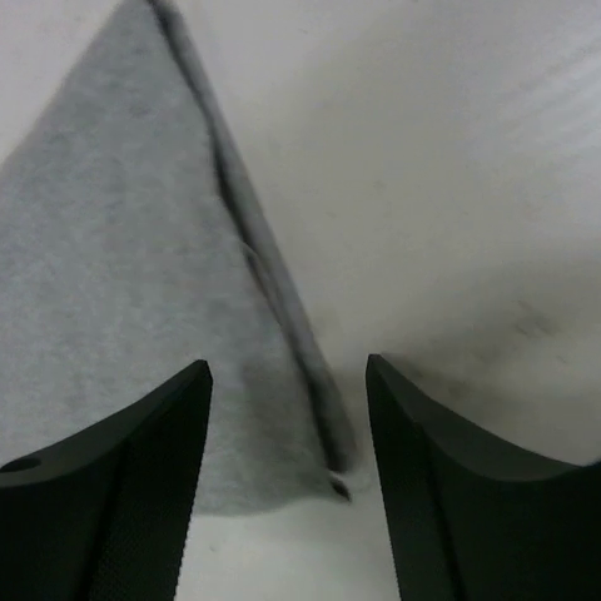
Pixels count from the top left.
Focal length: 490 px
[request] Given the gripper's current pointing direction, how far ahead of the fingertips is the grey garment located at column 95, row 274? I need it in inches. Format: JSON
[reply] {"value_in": 3}
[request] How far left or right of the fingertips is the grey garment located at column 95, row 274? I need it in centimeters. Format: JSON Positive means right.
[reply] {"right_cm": -9}
